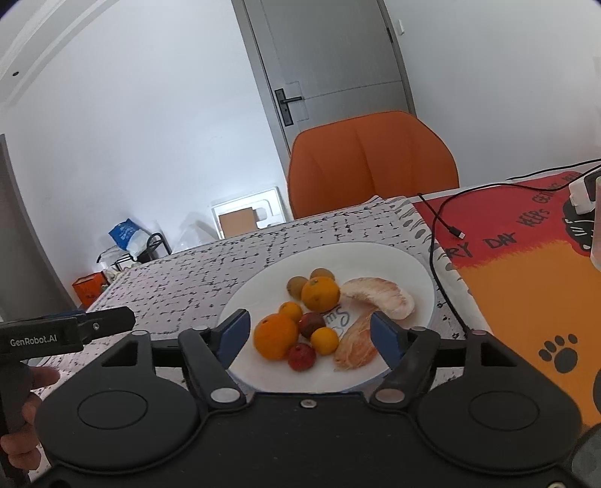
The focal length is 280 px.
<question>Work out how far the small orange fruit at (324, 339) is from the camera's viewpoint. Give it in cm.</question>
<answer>22.3 centimeters.</answer>
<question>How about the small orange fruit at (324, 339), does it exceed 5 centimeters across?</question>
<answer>No.</answer>
